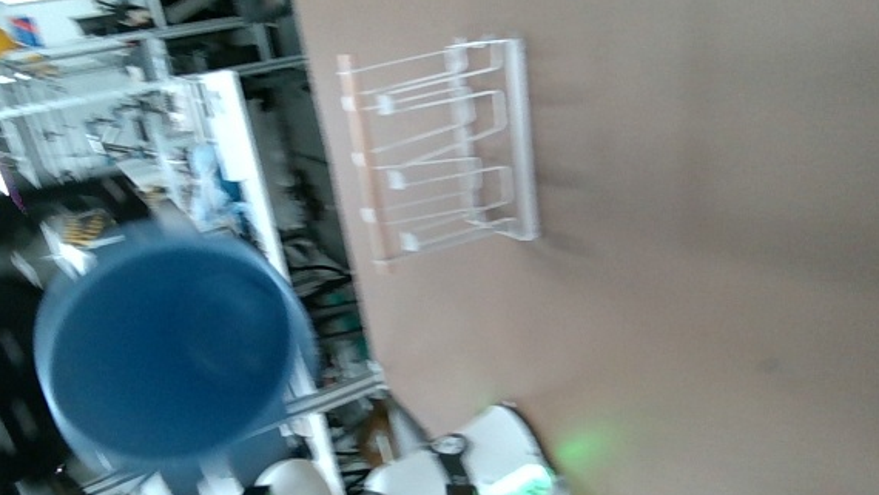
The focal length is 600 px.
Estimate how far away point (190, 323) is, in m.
0.227
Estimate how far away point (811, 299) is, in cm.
43.6
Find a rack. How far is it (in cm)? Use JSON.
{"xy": [440, 121], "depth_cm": 85.9}
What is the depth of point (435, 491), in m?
0.849
